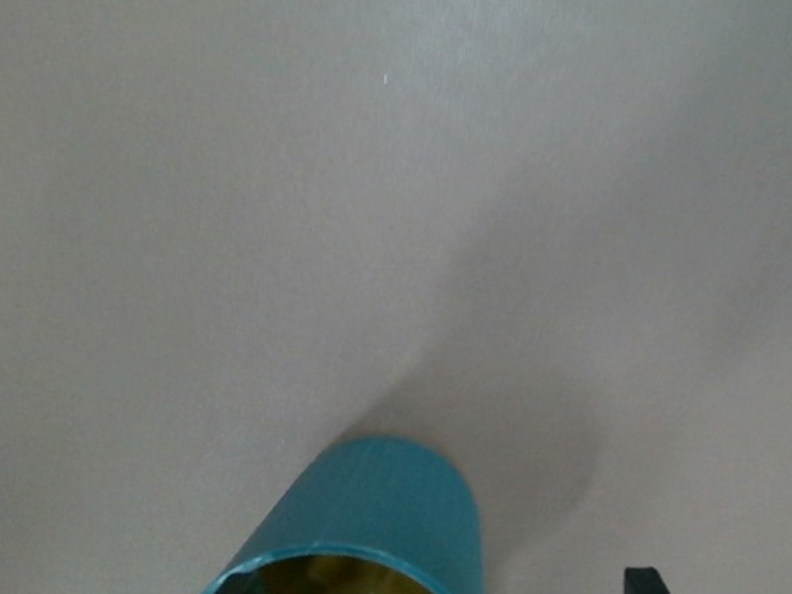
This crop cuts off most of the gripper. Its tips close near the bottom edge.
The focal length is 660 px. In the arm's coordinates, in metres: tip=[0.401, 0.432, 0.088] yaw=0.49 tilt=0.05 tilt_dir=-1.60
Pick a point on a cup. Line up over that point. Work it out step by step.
Cup: at (366, 554)
Going straight down, the gripper lands at: (445, 584)
Offset right in the image: about -0.018 m
Offset up in the image: about 0.014 m
Image right, in the arm's axes = (cos(yaw), sin(yaw)) = (cos(0.49), sin(0.49)) = (0.882, 0.471)
Image up, in the arm's axes = (-sin(yaw), cos(yaw)) = (-0.471, 0.882)
Move = offset right * image right + offset up * image up = -0.018 * (0.882, 0.471) + 0.014 * (-0.471, 0.882) = (-0.022, 0.004) m
New position = tip + move = (0.401, 0.432) + (-0.022, 0.004) = (0.379, 0.436) m
Length of the move = sqrt((-0.022)^2 + 0.004^2) = 0.022 m
Lined up already (within 0.02 m)? 0.022 >= 0.02, so no
